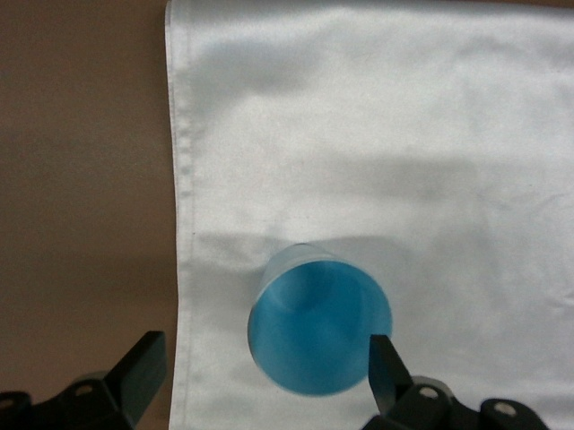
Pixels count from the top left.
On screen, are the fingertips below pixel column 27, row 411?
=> No.
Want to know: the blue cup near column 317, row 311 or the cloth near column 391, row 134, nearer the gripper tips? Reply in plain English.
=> The blue cup is the nearer one.
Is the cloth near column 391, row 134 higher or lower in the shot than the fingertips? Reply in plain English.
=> In the shot, the cloth near column 391, row 134 appears higher than the fingertips.
